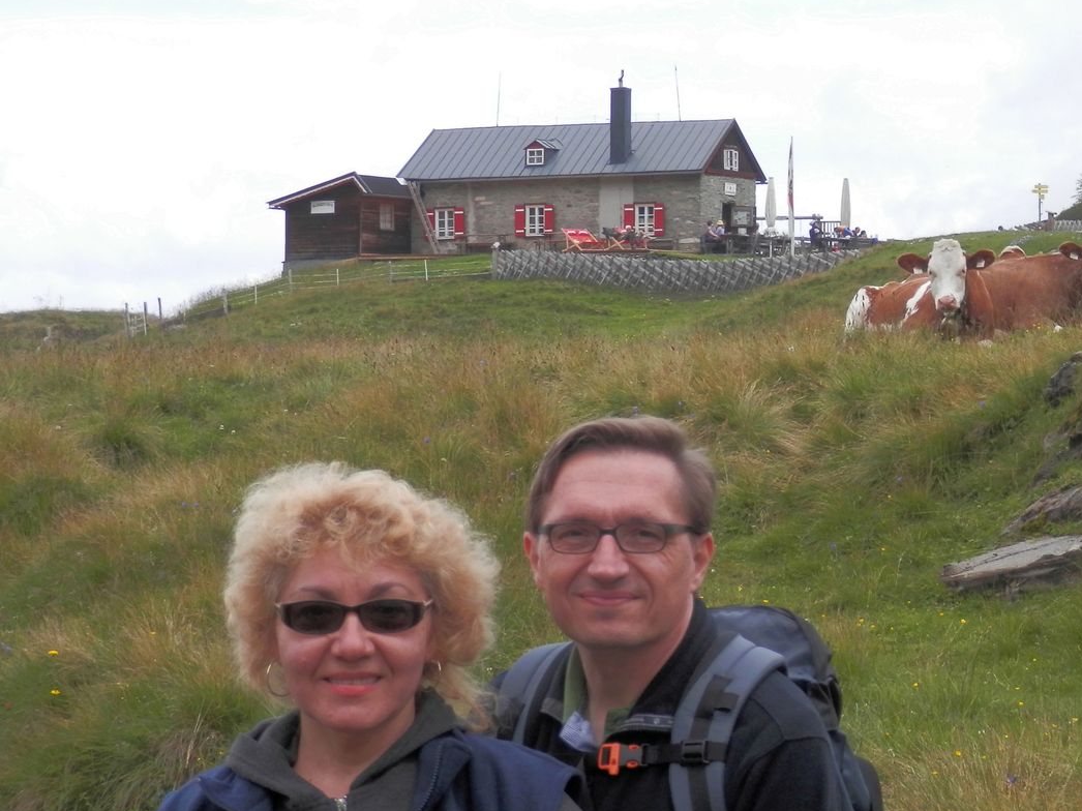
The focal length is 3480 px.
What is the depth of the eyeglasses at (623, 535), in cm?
336.0
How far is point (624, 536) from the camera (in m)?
3.338
